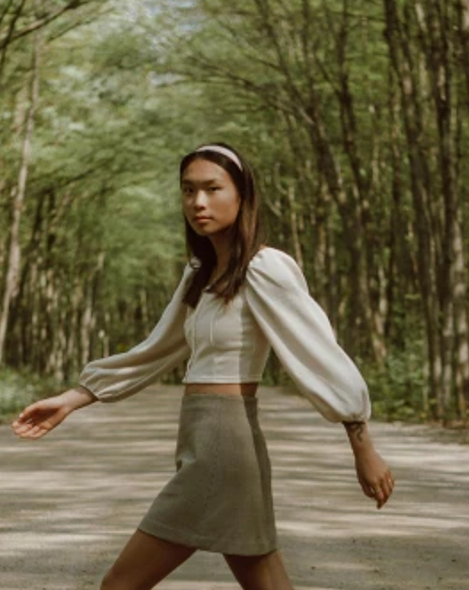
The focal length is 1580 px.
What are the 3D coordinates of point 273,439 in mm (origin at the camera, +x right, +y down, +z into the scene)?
(431, 1585, 17402)

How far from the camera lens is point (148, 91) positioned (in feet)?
130

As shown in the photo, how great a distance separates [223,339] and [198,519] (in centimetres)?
46

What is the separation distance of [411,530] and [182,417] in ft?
17.9

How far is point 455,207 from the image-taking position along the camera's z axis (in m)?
22.3

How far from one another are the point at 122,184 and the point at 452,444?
30224 mm

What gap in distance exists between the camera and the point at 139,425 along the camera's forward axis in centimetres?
2143

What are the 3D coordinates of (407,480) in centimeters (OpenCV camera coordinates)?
(138, 148, 1266)

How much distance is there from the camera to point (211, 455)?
3.96 m

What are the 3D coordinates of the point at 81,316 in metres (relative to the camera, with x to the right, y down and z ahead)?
(-6.02, 0.84, 61.95)

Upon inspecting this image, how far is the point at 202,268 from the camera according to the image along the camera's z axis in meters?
4.19

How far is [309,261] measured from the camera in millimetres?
45685

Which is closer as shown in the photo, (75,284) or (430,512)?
(430,512)

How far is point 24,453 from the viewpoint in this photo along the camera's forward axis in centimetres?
1620

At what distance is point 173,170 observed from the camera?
45300mm

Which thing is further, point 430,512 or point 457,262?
point 457,262

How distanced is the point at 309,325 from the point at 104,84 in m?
31.8

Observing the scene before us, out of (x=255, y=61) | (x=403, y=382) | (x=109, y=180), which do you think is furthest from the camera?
(x=109, y=180)

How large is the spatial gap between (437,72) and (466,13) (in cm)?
266

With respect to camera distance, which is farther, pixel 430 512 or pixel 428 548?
pixel 430 512

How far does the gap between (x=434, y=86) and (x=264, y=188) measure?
24.6 meters

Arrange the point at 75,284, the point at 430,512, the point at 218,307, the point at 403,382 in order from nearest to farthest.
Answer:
the point at 218,307 → the point at 430,512 → the point at 403,382 → the point at 75,284

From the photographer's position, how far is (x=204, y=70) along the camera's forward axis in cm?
3558
